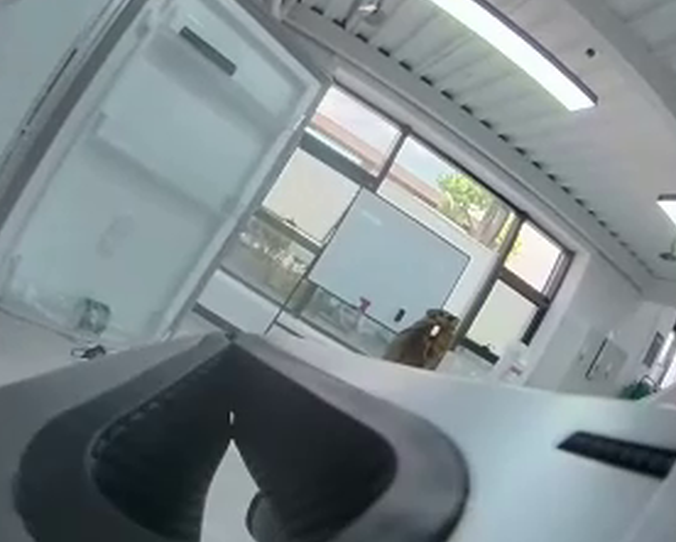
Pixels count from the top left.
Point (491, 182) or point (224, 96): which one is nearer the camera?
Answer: Point (224, 96).
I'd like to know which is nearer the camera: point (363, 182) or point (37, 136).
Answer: Point (37, 136).
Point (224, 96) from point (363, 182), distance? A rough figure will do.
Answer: 3.0 meters.
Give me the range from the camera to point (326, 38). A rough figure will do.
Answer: 3.0 meters.
